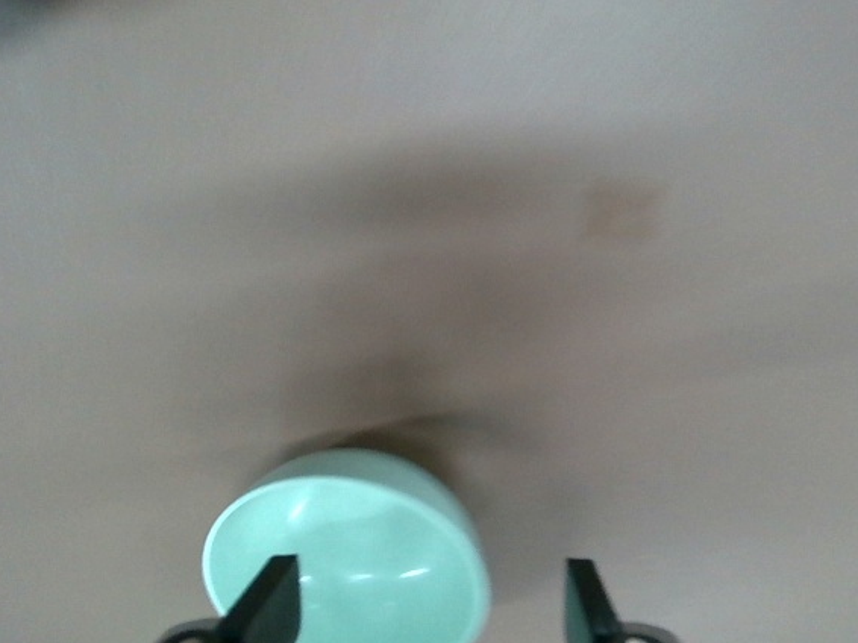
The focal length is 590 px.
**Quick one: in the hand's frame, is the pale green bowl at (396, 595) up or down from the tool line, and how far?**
down by 7.4 centimeters

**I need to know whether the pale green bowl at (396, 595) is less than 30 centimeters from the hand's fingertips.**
yes

